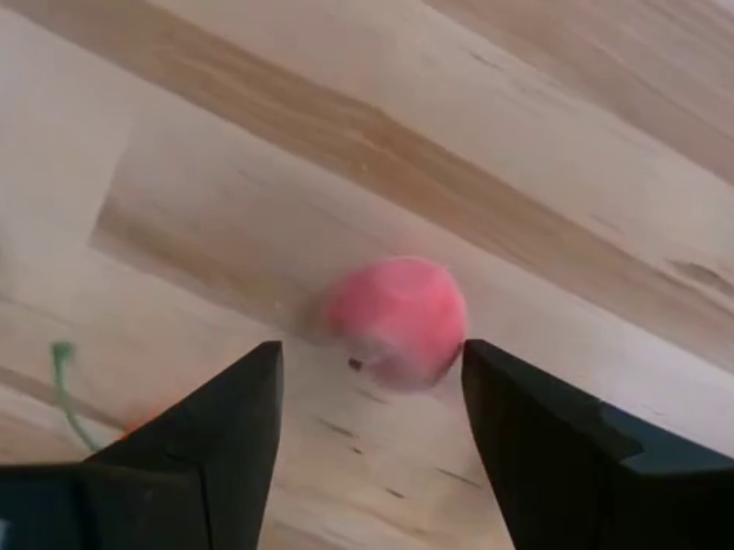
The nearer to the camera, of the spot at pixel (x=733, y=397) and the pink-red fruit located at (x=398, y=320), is the pink-red fruit located at (x=398, y=320).
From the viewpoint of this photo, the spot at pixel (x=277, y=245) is 13 centimeters away.
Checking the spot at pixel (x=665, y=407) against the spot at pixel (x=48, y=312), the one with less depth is the spot at pixel (x=48, y=312).
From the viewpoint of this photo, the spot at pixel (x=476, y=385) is 10 centimeters away.
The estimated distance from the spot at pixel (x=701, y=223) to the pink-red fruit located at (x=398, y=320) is 9 centimeters.
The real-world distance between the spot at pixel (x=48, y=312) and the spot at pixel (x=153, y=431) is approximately 8 centimeters.
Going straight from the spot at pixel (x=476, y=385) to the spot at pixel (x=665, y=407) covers 10 centimeters.
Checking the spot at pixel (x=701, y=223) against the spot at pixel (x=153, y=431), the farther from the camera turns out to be the spot at pixel (x=701, y=223).
